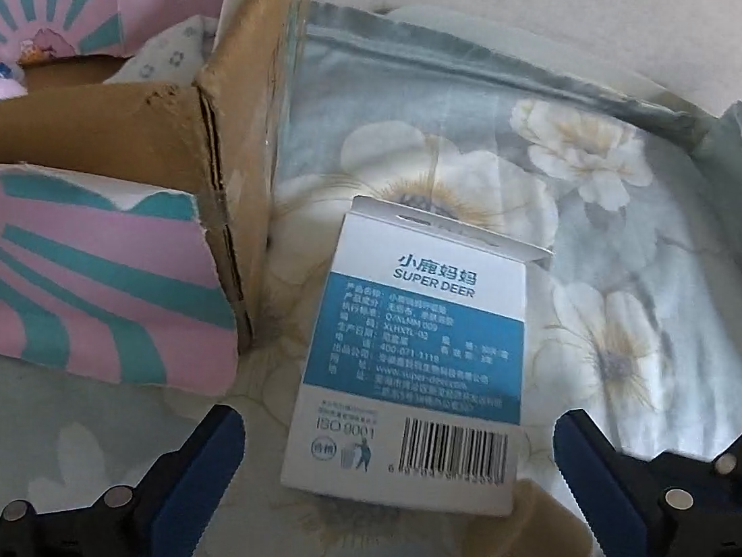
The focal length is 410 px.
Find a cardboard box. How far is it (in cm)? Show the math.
Position in the image: (413, 381)
Edges: (312, 339), (522, 381)
Apparent span = √((522 − 312)² + (381 − 339)²) = 214 px
Real span ≈ 7.2 cm
Distance = focal length × real span ÷ apparent span = 410 × 7.2 ÷ 214 = 13.8 cm
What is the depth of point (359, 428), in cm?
12.3
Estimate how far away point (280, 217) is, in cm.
15.9
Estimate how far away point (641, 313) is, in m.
0.179
